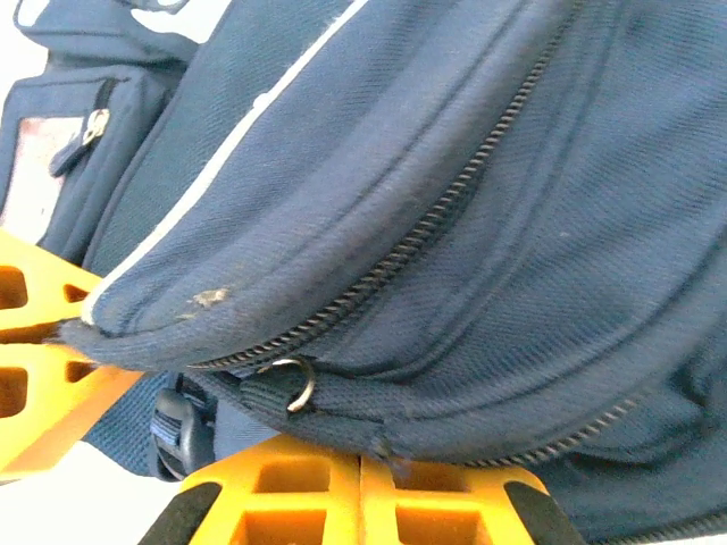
[request] Tell me how far into the scene the surface at (373, 397) sits, measured from the camera. In inches, please. Just the number.
[reply] 2.8
[request] What's nearer the camera in this picture, the surface at (411, 369) or the surface at (70, 386)?
[reply] surface at (411, 369)
[request] What is the true 3D distance from the surface at (604, 348) to the surface at (411, 369)? In inches, please. Just the number.
[reply] 1.2
[request] Estimate the camera's range to the surface at (244, 376). In inches, please. Just the number.
[reply] 3.1
[request] distance from camera to the surface at (668, 258)? In inches, please. Just the number.
[reply] 2.9
[request] I'd like the distance from the camera to the surface at (558, 236). In inches, please. Just the number.
[reply] 3.0
[request] What is the distance between the surface at (244, 376) and the surface at (558, 236), measured point to point? In inches, please. Just the number.
[reply] 2.3
